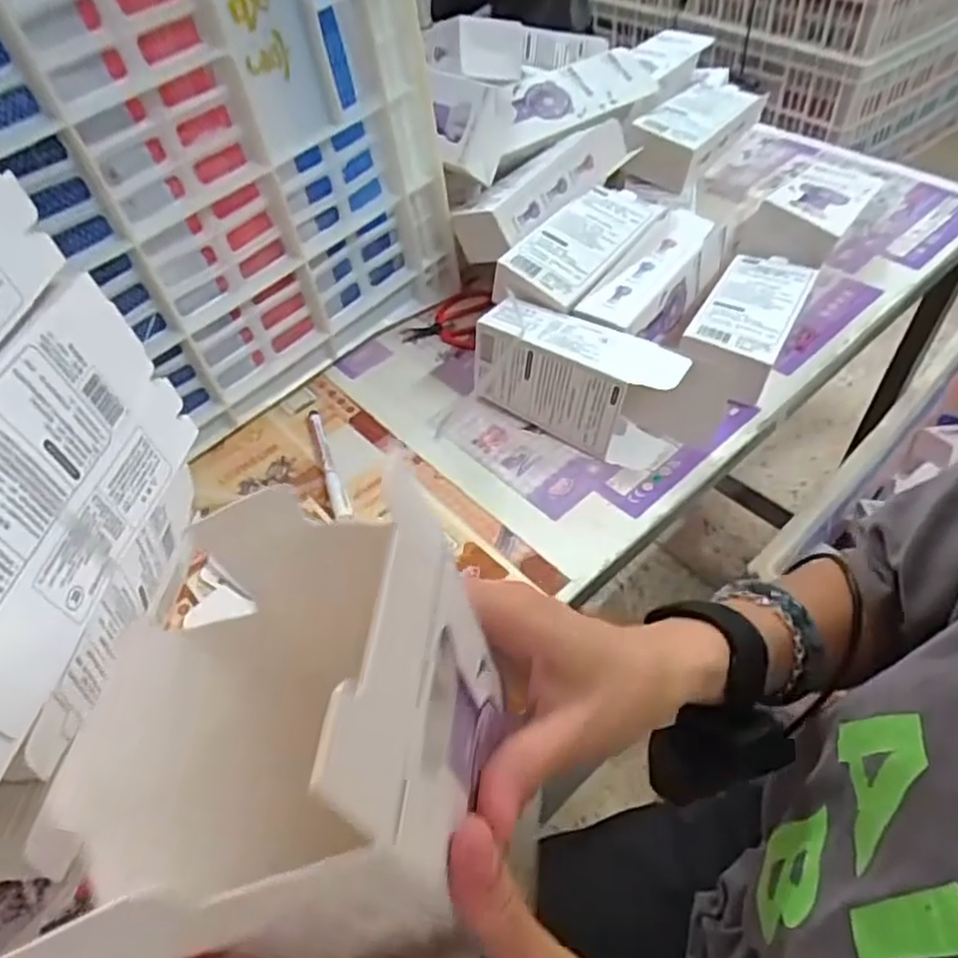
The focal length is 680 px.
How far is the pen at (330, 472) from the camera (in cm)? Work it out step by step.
Edge pixels: (311, 410), (344, 518)
Actual size parallel to the image plane ≈ 10.3 cm
Size in the image = √((344 - 311)² + (518 - 410)²) = 113 px
Depth = focal length · actual size / size in the image = 680 · 10.3 / 113 = 62.0 cm
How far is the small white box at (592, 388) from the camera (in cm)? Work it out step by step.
Edge pixels: (488, 311), (672, 391)
Actual size parallel to the image plane ≈ 17.9 cm
Size in the image = √((672 - 488)² + (391 - 311)²) = 201 px
Depth = focal length · actual size / size in the image = 680 · 17.9 / 201 = 60.6 cm
